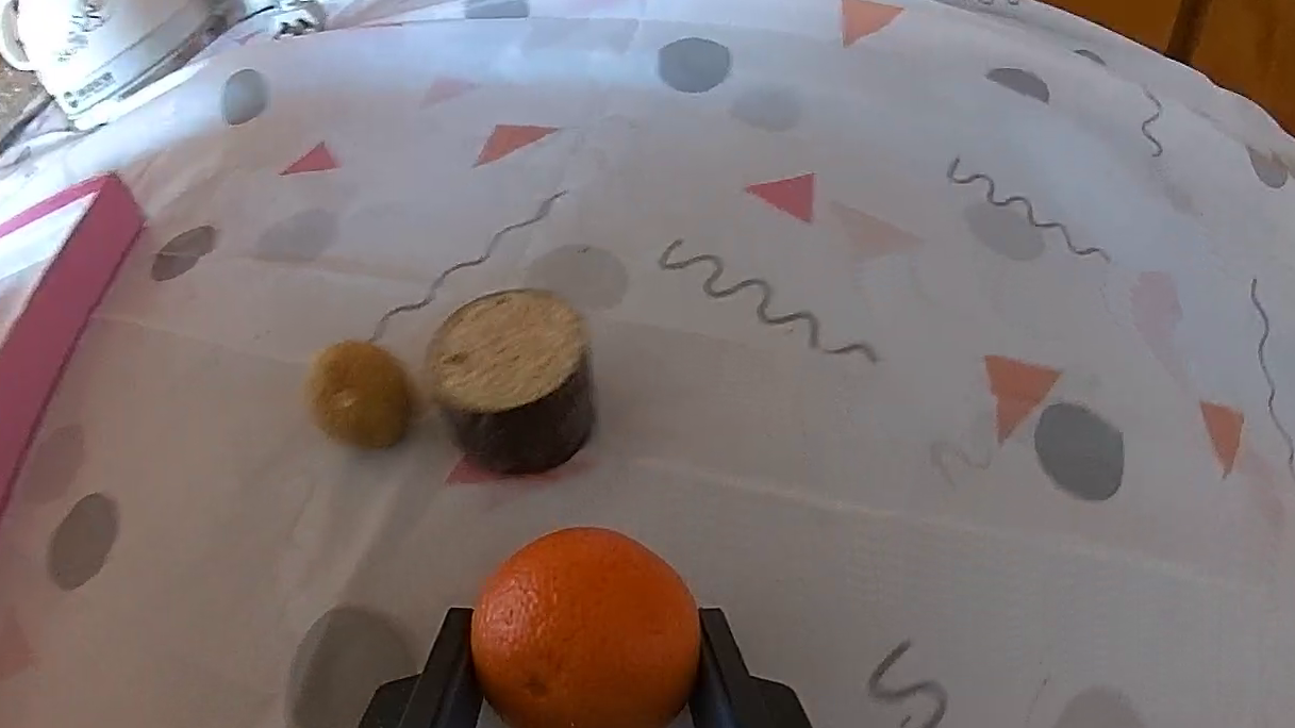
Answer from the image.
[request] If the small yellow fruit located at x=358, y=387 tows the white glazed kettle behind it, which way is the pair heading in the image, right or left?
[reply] Right
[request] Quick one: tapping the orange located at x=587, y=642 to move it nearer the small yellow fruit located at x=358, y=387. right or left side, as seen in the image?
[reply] Right
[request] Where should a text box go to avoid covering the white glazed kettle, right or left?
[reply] Right
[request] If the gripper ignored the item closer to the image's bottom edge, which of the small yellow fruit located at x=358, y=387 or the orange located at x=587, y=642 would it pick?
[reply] The small yellow fruit
